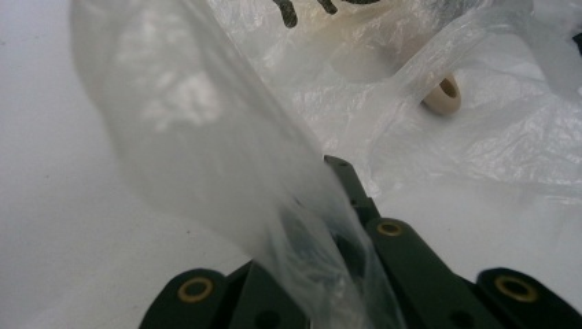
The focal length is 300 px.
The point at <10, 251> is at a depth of 10 centimeters.
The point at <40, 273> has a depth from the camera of 10 centimeters.
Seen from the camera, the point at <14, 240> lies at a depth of 10 centimeters.
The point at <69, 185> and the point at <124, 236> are 3 centimeters apart.
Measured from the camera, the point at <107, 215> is 11 centimeters away.
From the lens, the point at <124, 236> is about 10 centimeters away.
